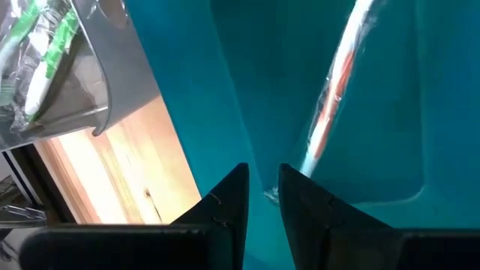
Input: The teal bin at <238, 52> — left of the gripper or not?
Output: yes
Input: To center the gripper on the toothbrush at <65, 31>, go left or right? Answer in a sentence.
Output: To center on the toothbrush at <65, 31>, the arm must translate left.
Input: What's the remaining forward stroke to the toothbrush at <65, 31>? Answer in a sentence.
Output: Looking down the gripper's axis, the fingertips are behind the toothbrush at <65, 31> by 90 mm.
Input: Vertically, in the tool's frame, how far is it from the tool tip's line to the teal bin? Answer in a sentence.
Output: In tool coordinates, the vertical delta from the gripper's pointing axis to the teal bin is 53 mm up.
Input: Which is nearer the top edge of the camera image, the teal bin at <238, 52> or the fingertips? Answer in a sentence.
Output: The teal bin at <238, 52> is nearer the top of the camera image than the fingertips.
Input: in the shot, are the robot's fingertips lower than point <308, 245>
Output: No.
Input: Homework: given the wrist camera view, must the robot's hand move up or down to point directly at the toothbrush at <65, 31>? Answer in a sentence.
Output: Judging by the wrist camera, the tool tip reaches alignment with the toothbrush at <65, 31> by moving up.
